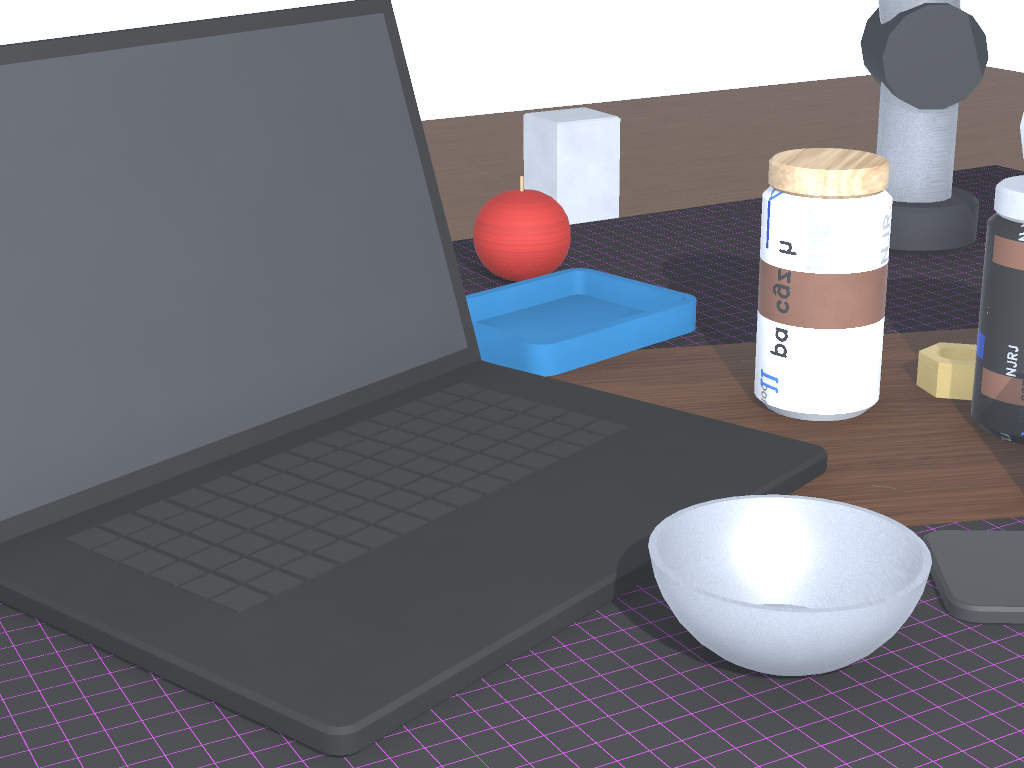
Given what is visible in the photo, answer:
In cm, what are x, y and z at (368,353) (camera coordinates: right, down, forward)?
(-7.7, -1.6, 88.8)

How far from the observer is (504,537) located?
719 millimetres

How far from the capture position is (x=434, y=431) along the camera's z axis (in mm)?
840

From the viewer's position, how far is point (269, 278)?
84.2cm

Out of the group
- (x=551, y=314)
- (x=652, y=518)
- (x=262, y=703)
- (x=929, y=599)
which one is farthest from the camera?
(x=551, y=314)

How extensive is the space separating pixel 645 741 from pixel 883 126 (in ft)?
2.45

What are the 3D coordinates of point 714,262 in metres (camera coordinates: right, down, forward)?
(0.146, -0.088, 1.201)

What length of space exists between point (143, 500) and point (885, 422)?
0.39 metres

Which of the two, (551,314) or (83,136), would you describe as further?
(551,314)

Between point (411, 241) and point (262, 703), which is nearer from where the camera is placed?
point (262, 703)

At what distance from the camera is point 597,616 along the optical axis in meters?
0.68

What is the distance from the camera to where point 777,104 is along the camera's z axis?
606.4 centimetres

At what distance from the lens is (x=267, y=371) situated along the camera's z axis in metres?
0.83

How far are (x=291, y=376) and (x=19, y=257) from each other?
0.528ft

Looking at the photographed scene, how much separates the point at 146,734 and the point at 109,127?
1.028 feet

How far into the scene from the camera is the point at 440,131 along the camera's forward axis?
5606 mm

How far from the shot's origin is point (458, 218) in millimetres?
4409
